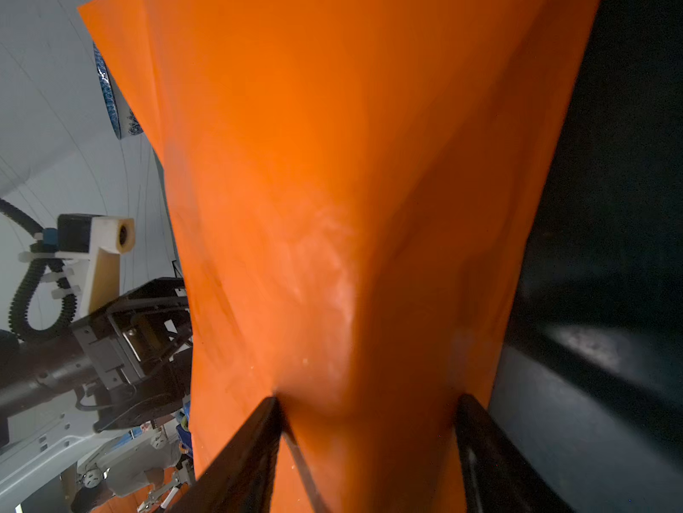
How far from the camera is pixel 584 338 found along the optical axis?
0.281 feet

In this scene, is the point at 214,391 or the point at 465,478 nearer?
the point at 465,478

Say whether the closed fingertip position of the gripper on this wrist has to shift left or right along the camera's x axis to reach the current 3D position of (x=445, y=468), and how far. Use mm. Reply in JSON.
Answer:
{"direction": "right", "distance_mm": 26}

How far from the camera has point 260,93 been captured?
55 millimetres

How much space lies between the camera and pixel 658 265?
6.8 centimetres

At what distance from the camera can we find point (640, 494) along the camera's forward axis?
83 mm

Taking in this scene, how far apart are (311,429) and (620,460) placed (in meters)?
0.097

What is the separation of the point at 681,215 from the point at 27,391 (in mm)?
434

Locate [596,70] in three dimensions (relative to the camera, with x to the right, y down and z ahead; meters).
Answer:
(0.068, -0.047, 0.070)

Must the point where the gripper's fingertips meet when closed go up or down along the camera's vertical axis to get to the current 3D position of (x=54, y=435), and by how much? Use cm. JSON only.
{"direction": "down", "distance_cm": 15.4}

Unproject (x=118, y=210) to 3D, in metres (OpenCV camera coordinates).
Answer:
(-0.447, -0.087, 0.617)

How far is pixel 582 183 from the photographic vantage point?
0.077m

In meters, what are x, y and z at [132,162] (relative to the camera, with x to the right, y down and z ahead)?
(-0.412, -0.176, 0.602)

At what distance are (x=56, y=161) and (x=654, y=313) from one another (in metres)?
0.771

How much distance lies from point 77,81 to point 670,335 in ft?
2.529

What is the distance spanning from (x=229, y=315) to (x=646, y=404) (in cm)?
13.5

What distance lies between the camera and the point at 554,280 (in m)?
0.089

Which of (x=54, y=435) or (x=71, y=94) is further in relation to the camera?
(x=71, y=94)

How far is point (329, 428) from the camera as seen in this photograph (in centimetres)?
7.7

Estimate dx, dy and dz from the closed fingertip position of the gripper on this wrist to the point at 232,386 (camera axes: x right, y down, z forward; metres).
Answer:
(-0.052, 0.002, 0.029)

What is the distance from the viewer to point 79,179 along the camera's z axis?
1.873ft

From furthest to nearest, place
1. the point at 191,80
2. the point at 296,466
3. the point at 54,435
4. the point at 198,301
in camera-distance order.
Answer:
1. the point at 54,435
2. the point at 198,301
3. the point at 296,466
4. the point at 191,80

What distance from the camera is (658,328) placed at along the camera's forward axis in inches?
2.79

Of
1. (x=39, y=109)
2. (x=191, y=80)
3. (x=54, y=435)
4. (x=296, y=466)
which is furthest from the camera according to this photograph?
(x=39, y=109)

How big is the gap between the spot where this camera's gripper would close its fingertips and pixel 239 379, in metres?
0.051

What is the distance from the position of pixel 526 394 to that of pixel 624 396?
0.099 ft

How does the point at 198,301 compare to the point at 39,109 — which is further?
the point at 39,109
